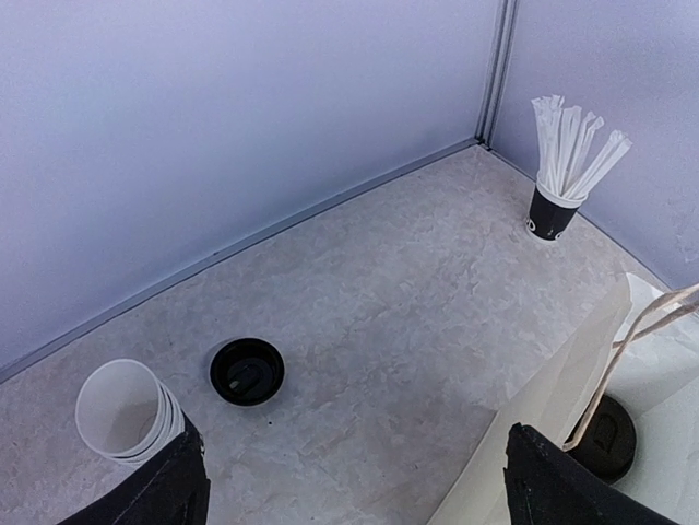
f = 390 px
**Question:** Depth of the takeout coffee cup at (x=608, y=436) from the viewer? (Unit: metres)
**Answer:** 0.244

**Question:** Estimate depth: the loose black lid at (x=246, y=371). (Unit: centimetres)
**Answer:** 45.4

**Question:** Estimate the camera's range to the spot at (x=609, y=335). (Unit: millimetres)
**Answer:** 189

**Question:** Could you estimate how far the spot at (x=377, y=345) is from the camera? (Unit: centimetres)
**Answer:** 48.4

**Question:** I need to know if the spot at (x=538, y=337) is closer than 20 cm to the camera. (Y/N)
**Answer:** N.

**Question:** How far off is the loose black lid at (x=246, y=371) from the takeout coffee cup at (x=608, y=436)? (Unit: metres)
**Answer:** 0.400

